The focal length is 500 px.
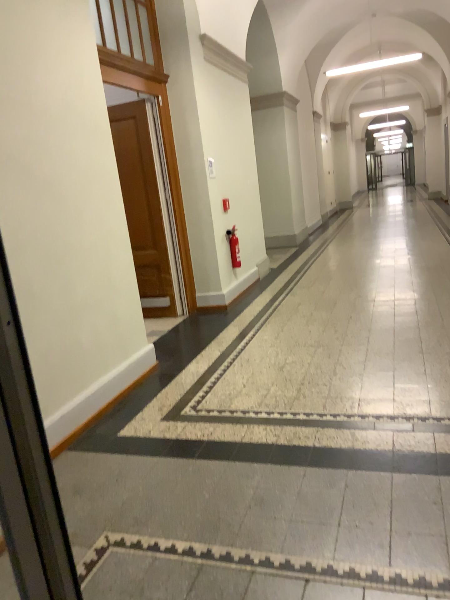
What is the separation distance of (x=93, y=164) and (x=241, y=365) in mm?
1903

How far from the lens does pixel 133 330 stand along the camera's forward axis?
3.91 metres

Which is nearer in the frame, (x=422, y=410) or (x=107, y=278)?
(x=422, y=410)

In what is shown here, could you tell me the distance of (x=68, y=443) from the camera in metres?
3.01

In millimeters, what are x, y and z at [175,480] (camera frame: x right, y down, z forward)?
(-244, 949, 2533)

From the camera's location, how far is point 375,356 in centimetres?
387

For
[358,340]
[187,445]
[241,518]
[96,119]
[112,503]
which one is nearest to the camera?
[241,518]

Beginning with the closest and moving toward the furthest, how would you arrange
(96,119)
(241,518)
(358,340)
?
1. (241,518)
2. (96,119)
3. (358,340)

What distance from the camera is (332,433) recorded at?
109 inches

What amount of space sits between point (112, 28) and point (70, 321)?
2877 mm

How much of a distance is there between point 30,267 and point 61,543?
1677mm

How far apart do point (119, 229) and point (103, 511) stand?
2.11m

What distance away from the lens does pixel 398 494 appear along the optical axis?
86.3 inches

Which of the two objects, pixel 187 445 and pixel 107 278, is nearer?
pixel 187 445

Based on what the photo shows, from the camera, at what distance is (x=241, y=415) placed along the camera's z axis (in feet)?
10.3

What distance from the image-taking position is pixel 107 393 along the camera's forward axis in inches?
136

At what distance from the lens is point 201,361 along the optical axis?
4.26 meters

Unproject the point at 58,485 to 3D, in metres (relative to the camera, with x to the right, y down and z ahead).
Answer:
(-0.86, 1.00, 2.59)

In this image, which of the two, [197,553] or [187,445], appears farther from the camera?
[187,445]

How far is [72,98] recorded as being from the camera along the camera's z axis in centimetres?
331

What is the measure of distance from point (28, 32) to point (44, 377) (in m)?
2.01

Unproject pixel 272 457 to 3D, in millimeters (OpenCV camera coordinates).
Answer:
(253, 865, 2639)

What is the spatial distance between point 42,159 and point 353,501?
2.49m
